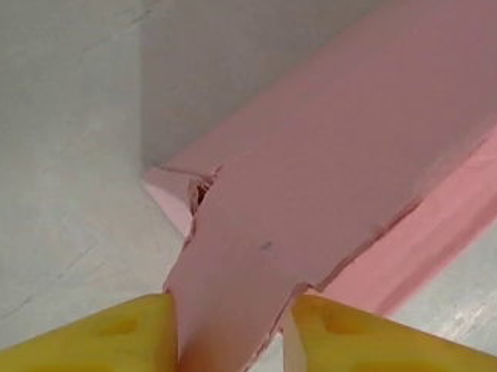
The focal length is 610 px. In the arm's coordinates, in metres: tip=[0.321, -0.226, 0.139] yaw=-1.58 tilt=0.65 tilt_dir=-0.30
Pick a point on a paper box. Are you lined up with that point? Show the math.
Paper box: at (358, 174)
Spot straight below the gripper: (230, 328)
Error right in the image: about 0.017 m
Error up in the image: about 0.023 m
Image right, in the arm's axes = (cos(yaw), sin(yaw)) = (cos(-1.58), sin(-1.58)) = (-0.009, -1.000)
Image up, in the arm's axes = (-sin(yaw), cos(yaw)) = (1.000, -0.009)
Move = error right * image right + error up * image up = 0.017 * (-0.009, -1.000) + 0.023 * (1.000, -0.009) = (0.023, -0.017) m
Target = tip + move = (0.321, -0.226) + (0.023, -0.017) = (0.344, -0.243) m
Distance to move = sqrt(0.023^2 + (-0.017)^2) = 0.029 m
Lined up (within 0.02 m)? 0.029 >= 0.02, so no
